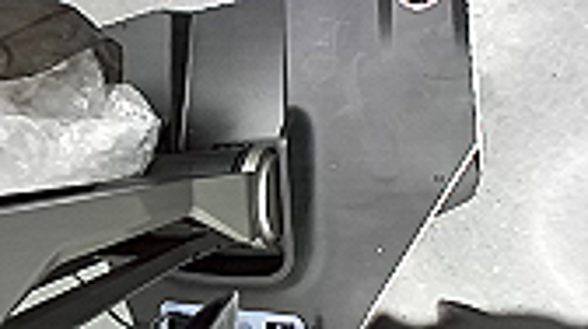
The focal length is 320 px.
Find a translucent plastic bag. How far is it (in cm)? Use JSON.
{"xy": [82, 124], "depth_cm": 31.9}
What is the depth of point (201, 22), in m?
0.525
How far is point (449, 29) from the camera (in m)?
0.366
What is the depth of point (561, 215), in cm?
58.0
